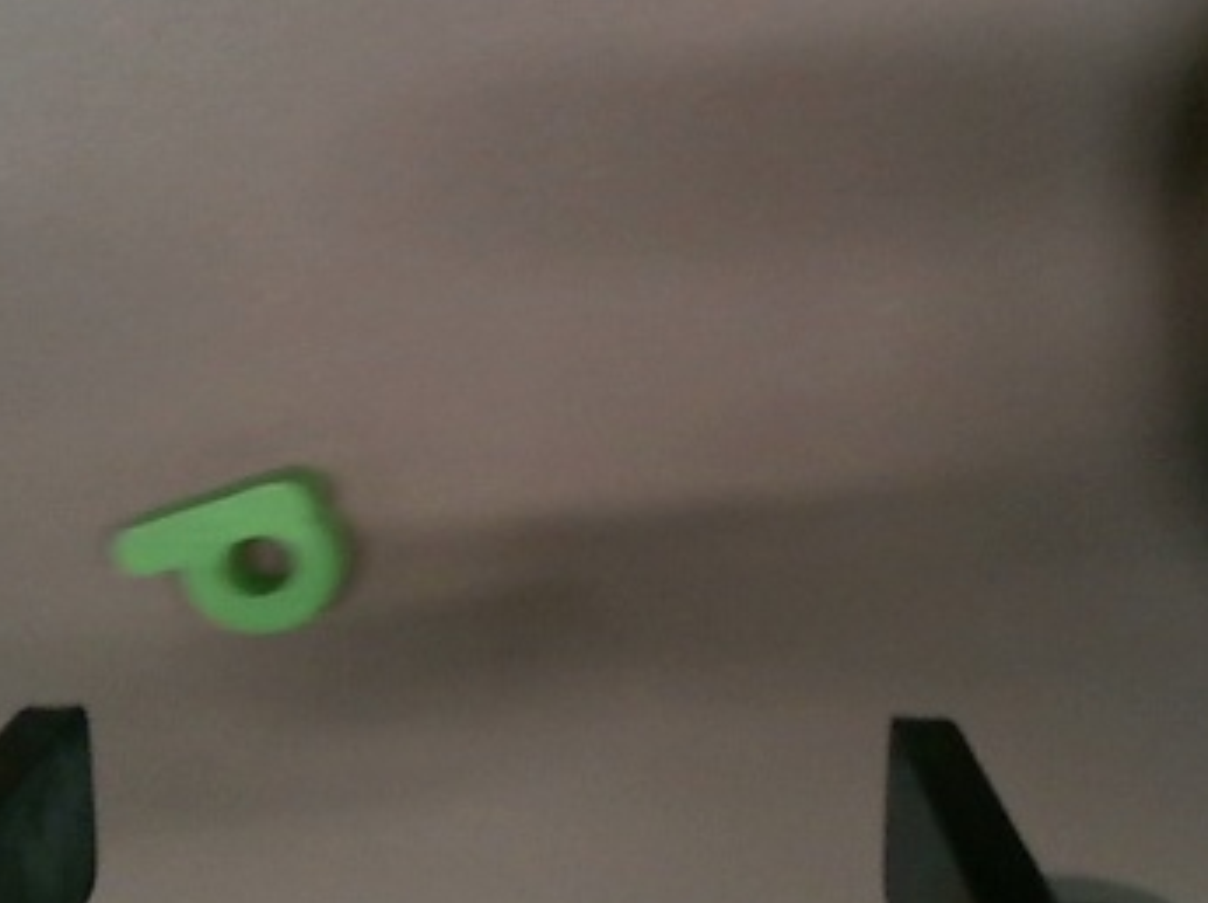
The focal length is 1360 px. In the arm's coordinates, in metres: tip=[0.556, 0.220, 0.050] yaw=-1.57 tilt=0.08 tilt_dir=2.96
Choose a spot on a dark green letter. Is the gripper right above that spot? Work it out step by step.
Dark green letter: at (239, 554)
Spot straight below the gripper: (525, 550)
Error right in the image ≈ -0.045 m
Error up in the image ≈ 0.001 m
Image right, in the arm's axes = (cos(yaw), sin(yaw)) = (cos(-1.57), sin(-1.57)) = (0.001, -1.000)
Image up, in the arm's axes = (-sin(yaw), cos(yaw)) = (1.000, 0.001)
Move = error right × image right + error up × image up = -0.045 × (0.001, -1.000) + 0.001 × (1.000, 0.001) = (0.001, 0.045) m
Target = tip + move = (0.556, 0.220) + (0.001, 0.045) = (0.557, 0.265) m
Distance to move = √(0.001² + 0.045²) = 0.045 m
Lined up (within 0.02 m)? 0.045 ≥ 0.02, so no
